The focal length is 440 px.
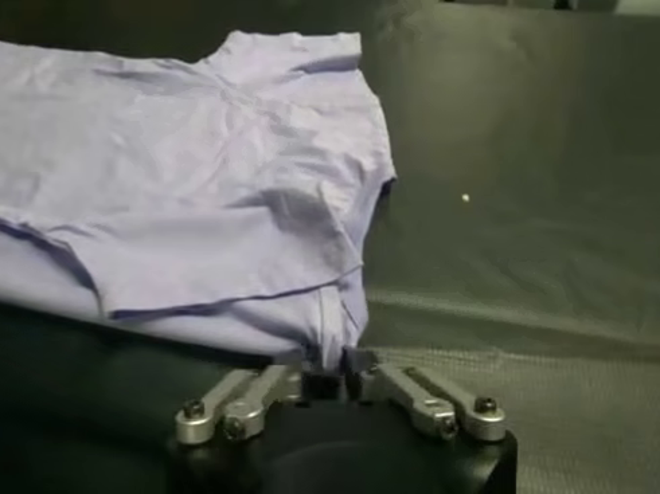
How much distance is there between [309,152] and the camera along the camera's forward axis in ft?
1.109

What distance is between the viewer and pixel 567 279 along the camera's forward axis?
0.967 ft

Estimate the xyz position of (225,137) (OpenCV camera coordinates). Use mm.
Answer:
(-86, -89, 355)

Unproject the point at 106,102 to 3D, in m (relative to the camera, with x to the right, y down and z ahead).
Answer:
(-0.211, -0.137, 0.406)

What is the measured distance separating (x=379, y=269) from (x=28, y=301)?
0.224 m

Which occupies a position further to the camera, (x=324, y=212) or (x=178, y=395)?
(x=324, y=212)

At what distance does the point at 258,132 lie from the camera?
0.357 meters

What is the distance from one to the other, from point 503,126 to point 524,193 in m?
0.089

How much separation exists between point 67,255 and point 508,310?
27.8 centimetres

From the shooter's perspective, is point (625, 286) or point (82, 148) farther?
point (82, 148)

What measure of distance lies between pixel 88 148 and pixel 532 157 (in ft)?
1.217

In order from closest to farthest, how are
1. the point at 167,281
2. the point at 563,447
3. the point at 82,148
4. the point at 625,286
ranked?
1. the point at 563,447
2. the point at 167,281
3. the point at 625,286
4. the point at 82,148

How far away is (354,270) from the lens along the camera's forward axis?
0.267m

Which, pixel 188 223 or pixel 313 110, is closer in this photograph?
pixel 188 223

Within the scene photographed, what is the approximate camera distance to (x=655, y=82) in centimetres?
45.9

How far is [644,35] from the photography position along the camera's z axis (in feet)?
1.725

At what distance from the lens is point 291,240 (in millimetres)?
276

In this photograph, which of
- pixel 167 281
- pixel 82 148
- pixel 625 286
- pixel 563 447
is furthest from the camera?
pixel 82 148

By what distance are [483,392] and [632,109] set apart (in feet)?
1.120

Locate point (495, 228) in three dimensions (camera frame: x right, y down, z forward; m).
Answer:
(0.118, -0.013, 0.324)

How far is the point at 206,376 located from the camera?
253 mm

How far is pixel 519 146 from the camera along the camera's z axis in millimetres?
388

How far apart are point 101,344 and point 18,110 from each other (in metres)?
0.287
